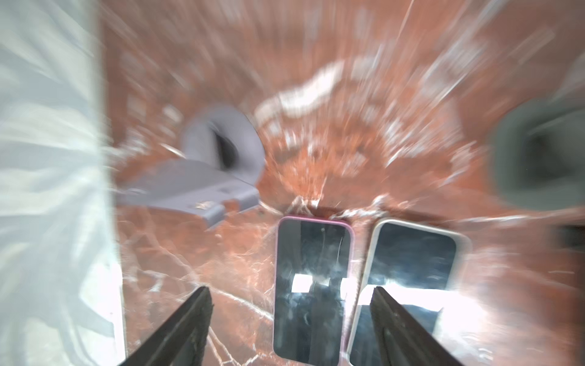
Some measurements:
Operator: Left or right: which way does the purple-edged phone travel to reach the grey round-based stand @ <212, 149> in this shot?
A) left
B) right
Robot: A) left
Operator: If someone slid the grey round-based stand @ <212, 149> over to the purple-edged phone, would it travel up or down in the frame?
A) up
B) down
Robot: B) down
Operator: Does pushing the gripper 22 cm ahead make its fingertips undershoot the purple-edged phone?
A) Yes
B) No
Robot: B) No
